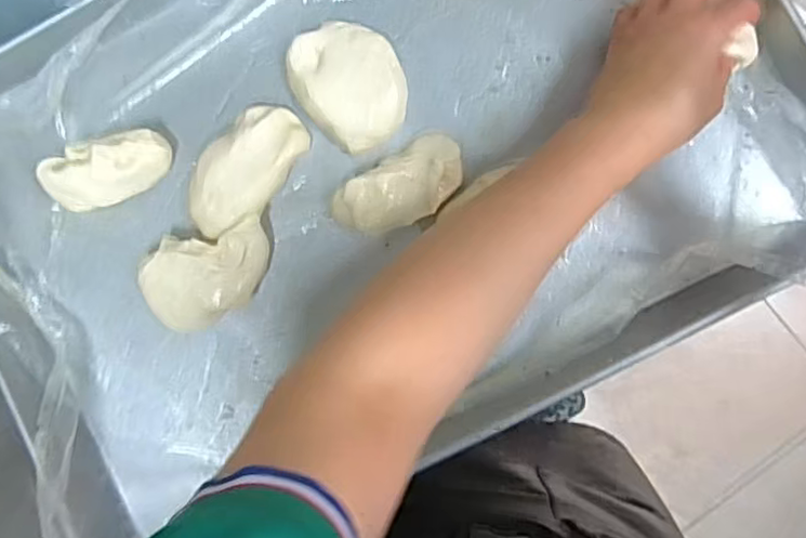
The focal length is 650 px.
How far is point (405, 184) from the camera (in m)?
0.455
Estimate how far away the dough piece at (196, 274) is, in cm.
47.8
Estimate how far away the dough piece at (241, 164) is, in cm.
47.9
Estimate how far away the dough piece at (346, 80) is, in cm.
47.9
